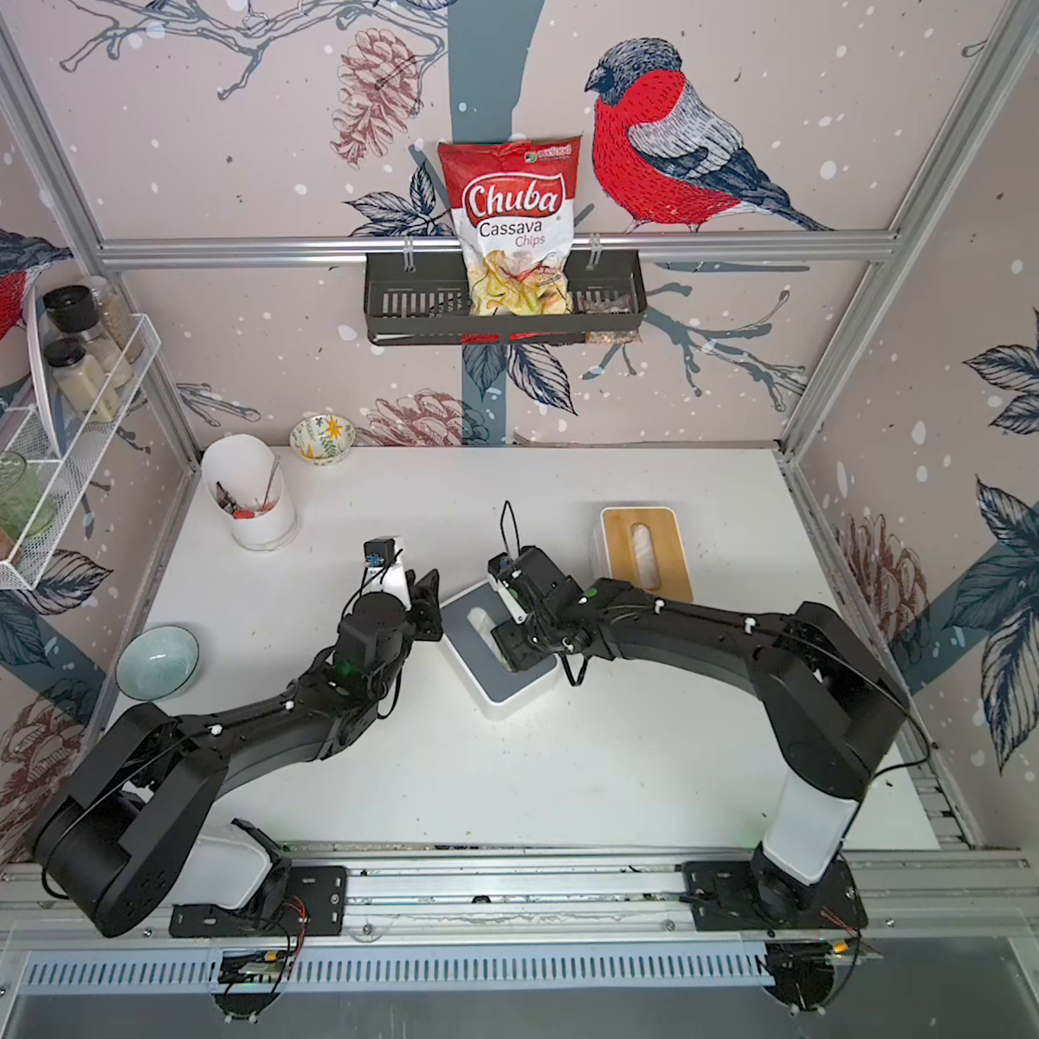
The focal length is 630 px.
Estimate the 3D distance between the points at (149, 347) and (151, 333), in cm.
2.0
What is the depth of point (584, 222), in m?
0.96
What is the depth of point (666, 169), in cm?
89.7
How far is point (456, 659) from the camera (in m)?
0.89
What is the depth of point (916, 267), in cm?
94.4
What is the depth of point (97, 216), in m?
0.91
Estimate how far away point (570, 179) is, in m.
0.81
